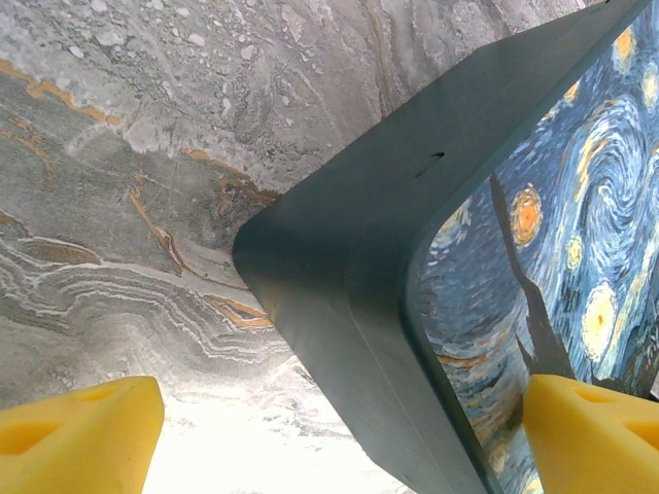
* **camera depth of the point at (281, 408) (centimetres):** 14.1
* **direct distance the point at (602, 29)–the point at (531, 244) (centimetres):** 7.1
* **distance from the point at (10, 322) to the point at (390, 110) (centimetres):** 14.1
